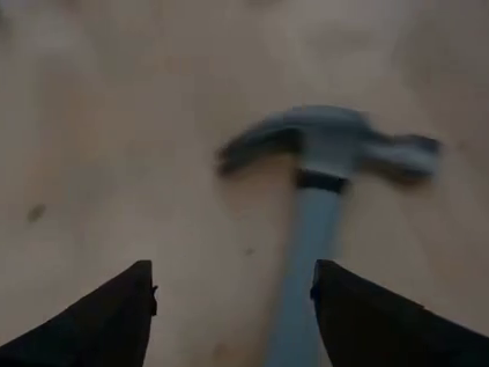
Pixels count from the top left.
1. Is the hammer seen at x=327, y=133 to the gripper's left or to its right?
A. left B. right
B
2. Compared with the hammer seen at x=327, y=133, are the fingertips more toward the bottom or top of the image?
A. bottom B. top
A
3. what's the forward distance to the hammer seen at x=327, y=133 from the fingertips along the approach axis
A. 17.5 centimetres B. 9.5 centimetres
B
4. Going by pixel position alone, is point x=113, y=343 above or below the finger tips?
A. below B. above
A
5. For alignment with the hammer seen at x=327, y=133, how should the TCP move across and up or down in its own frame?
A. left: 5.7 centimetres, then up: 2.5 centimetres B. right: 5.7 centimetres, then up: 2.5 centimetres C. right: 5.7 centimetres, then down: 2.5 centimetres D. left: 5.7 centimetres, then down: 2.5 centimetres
B
